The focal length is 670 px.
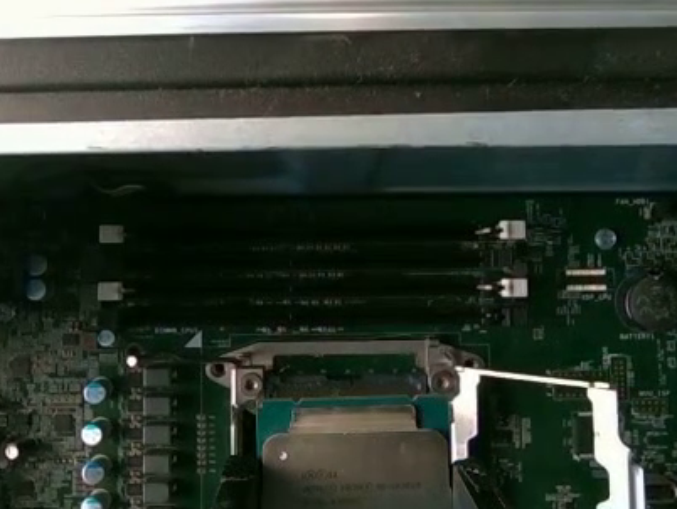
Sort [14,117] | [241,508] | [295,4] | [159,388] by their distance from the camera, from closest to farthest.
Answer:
[14,117], [241,508], [159,388], [295,4]

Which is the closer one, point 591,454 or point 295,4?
point 591,454

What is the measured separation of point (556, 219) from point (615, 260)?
2.7 centimetres

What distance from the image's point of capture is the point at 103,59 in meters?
0.10

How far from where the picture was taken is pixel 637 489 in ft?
0.64

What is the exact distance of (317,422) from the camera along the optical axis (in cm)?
15.2

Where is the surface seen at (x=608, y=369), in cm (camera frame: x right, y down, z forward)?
(10.0, 4.3, 25.2)

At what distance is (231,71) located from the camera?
0.10 meters

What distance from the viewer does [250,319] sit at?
0.25 meters

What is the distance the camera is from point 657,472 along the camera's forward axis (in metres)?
0.25

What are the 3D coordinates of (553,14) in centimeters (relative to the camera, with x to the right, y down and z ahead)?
(9.0, -10.0, 27.5)

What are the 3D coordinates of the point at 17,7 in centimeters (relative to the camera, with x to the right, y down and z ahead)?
(-13.5, -10.4, 27.0)

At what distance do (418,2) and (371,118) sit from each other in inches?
7.57

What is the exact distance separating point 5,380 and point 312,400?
5.91 inches

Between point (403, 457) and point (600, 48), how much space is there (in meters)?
0.09

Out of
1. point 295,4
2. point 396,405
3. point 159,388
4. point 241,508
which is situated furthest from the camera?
point 295,4

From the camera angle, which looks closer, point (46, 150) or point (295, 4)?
point (46, 150)

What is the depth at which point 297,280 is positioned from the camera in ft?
0.81

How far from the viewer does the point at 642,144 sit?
10.5 cm

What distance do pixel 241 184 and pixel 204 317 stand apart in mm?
52

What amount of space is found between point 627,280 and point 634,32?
0.17 meters

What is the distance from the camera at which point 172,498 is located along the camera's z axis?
0.24 meters

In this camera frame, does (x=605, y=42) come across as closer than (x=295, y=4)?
Yes
